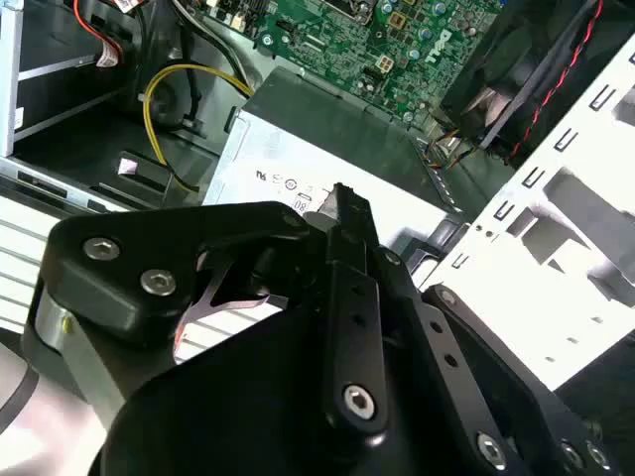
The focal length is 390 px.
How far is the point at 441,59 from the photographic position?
0.313 meters

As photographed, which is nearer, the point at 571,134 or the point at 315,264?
the point at 315,264

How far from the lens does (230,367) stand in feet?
0.230

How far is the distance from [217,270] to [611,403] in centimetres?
238.5

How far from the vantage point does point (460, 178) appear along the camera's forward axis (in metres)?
0.283

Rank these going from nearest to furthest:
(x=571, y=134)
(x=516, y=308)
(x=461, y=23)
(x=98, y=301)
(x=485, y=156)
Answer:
(x=98, y=301) < (x=571, y=134) < (x=485, y=156) < (x=461, y=23) < (x=516, y=308)

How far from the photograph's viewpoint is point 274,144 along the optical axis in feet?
0.687

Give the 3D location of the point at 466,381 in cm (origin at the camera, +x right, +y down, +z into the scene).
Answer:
(3.1, 3.0, 8.0)

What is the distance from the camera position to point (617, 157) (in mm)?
357

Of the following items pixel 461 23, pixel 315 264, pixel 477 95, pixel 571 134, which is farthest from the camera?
pixel 461 23

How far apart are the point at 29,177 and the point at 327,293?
0.686 feet

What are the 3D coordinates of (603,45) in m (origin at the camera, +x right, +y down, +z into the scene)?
(0.130, -0.086, 0.176)

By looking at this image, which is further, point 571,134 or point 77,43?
point 77,43

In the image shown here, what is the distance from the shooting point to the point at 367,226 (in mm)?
141

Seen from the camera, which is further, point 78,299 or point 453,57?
point 453,57

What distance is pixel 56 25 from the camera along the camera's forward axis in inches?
10.81

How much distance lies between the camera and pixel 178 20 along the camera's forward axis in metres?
0.311

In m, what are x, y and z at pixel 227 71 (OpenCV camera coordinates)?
(-0.075, -0.138, 0.332)

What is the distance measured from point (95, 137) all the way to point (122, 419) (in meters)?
0.295

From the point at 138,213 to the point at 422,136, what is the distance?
307 mm

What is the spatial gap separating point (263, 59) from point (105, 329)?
0.993 ft

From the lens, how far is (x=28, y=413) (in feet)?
1.282

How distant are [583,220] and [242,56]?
1.057 ft
